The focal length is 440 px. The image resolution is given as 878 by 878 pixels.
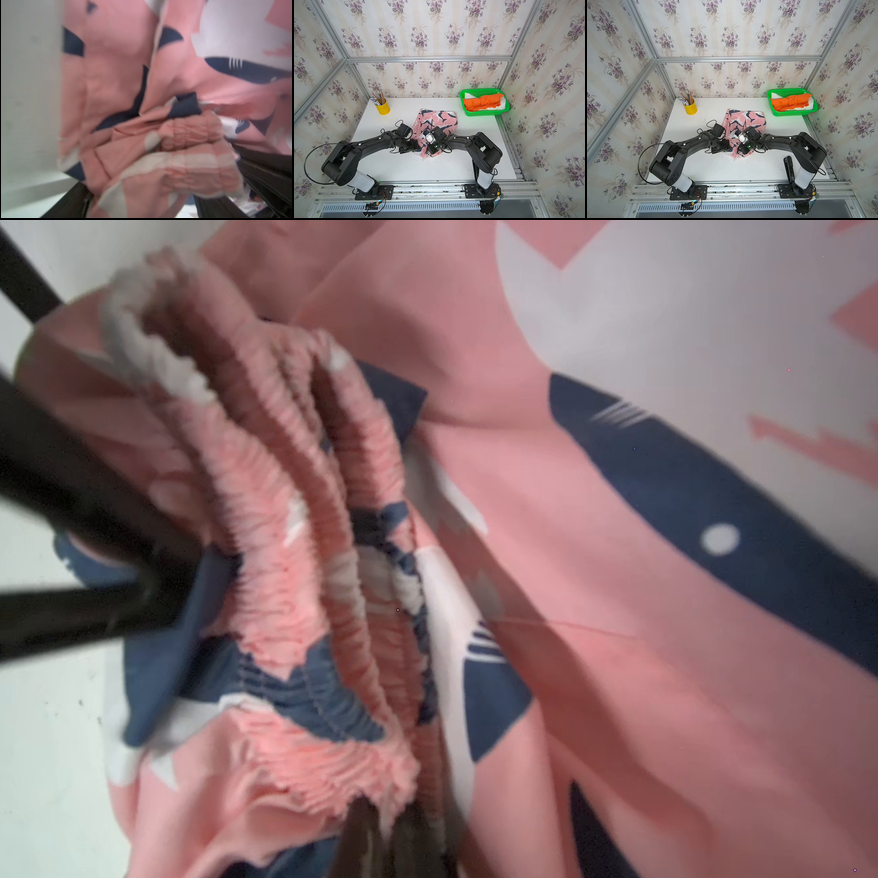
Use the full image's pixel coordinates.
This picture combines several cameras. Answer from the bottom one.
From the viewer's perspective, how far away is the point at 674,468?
0.306ft

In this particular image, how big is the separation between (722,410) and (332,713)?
0.09 metres

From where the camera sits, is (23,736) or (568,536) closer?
(568,536)

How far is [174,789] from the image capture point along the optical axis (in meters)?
0.08

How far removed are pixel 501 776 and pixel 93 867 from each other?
12.8 cm

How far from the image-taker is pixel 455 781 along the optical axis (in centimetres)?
8.9

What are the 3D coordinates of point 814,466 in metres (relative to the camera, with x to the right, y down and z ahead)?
(0.065, -0.013, 0.091)

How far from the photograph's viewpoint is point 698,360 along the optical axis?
96mm

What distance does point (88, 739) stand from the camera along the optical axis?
0.12 meters

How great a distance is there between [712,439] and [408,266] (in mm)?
73

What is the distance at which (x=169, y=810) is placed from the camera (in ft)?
0.27

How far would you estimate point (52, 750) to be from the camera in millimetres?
120

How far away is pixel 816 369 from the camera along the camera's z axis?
3.63 inches

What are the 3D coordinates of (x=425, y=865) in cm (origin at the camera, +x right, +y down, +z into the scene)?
(-0.2, 4.8, 7.1)

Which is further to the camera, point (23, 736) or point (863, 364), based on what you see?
point (23, 736)

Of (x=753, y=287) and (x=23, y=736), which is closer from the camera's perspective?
(x=753, y=287)

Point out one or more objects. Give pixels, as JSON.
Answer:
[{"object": "gathered waistband", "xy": [286, 485]}]
